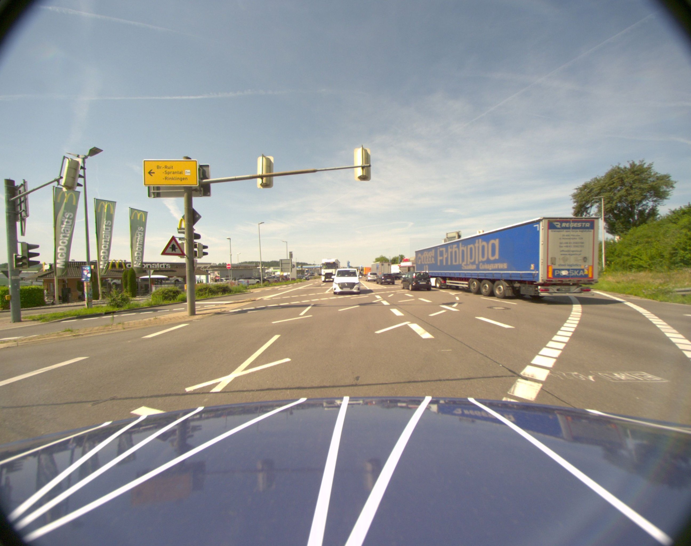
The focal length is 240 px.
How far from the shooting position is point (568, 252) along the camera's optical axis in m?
9.98

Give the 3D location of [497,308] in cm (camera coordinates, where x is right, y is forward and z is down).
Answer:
(677, 1095, 148)

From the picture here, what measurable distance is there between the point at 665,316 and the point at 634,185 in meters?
38.5

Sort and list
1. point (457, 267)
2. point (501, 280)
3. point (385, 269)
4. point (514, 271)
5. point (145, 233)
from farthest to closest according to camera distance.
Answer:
point (385, 269), point (145, 233), point (457, 267), point (501, 280), point (514, 271)

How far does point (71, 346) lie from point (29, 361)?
124cm

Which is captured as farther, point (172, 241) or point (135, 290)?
point (135, 290)

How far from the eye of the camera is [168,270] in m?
33.8

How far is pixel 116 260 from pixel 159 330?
30.5 meters

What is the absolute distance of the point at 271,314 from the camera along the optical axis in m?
10.2

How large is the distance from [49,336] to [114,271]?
2778 centimetres

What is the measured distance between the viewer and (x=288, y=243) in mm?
49287

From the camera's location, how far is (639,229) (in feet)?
95.0

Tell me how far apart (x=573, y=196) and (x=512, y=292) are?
43.6 meters

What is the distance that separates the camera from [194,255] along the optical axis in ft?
32.1

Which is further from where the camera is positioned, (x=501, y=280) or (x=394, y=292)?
(x=394, y=292)

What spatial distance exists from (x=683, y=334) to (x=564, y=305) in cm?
545

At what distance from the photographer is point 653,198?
109ft

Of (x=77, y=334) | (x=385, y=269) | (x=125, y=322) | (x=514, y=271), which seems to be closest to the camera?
(x=77, y=334)

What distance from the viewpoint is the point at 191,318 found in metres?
9.43

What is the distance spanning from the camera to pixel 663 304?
12102 mm

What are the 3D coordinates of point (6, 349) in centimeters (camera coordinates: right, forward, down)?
(-901, 642, 194)

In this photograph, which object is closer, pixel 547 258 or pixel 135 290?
pixel 547 258

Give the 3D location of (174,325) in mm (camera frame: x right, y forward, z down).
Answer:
(-6078, 8543, 1764)
